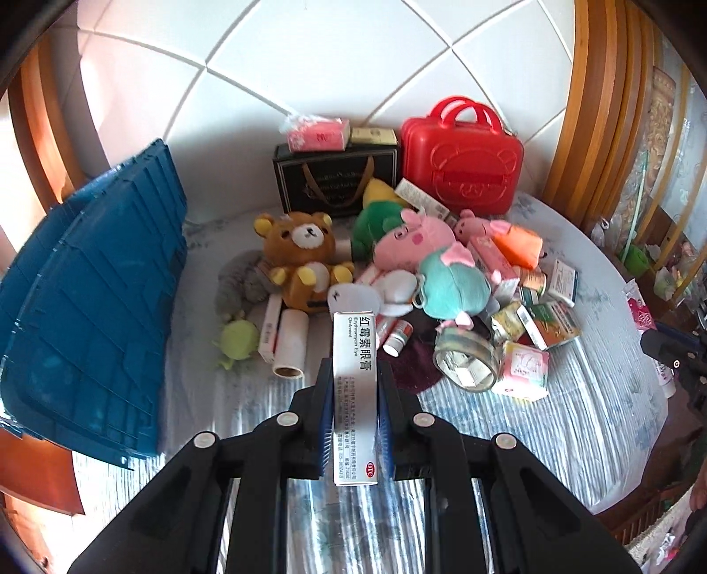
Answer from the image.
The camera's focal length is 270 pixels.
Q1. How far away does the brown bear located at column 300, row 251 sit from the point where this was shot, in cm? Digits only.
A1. 41.6

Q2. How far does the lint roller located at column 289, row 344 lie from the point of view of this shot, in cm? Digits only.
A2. 39.1

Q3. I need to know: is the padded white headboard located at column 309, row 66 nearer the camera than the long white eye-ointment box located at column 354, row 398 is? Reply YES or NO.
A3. NO.

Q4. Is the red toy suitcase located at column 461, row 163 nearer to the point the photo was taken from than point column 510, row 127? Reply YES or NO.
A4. YES.

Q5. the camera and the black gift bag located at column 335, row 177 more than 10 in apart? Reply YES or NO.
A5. YES.

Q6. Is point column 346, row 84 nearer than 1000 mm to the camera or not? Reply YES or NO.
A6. YES.

